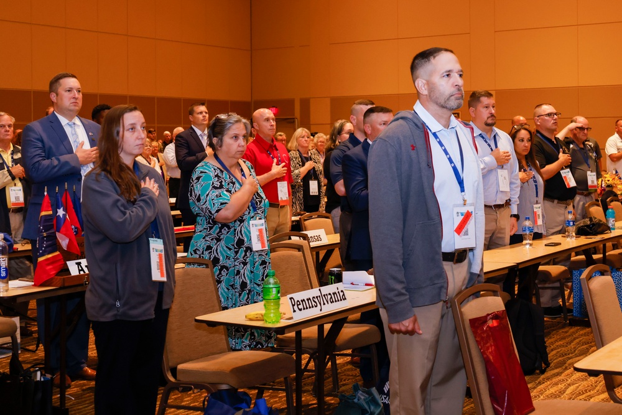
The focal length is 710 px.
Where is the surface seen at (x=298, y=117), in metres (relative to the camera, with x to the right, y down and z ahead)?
(-0.27, -2.00, 15.92)

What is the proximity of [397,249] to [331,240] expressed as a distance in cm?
330

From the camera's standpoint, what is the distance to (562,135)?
7832 millimetres

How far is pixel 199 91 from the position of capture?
15.5m

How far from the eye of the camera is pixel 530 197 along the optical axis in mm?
5938

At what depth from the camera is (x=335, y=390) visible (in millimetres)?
4328

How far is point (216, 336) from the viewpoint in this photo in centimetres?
361

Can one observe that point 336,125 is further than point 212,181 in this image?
Yes

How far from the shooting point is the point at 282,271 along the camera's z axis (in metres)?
4.23

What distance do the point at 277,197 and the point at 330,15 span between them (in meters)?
10.4

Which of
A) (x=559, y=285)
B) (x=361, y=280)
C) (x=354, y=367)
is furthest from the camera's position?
(x=559, y=285)

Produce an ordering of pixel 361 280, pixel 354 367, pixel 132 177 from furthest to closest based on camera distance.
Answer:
1. pixel 354 367
2. pixel 361 280
3. pixel 132 177

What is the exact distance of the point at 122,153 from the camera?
306 cm

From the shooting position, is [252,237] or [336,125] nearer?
[252,237]

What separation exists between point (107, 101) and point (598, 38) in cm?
913

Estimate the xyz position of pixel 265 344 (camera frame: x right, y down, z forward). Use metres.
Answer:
(-0.25, 0.76, 3.97)

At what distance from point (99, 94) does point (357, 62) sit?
17.5 ft

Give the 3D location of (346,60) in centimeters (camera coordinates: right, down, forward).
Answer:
(77, -316, 1530)

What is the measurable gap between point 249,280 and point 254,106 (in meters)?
12.9

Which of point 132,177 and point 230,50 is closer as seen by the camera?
point 132,177

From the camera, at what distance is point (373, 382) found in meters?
4.43

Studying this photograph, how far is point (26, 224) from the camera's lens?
4379mm

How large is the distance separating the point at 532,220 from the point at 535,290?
61 centimetres
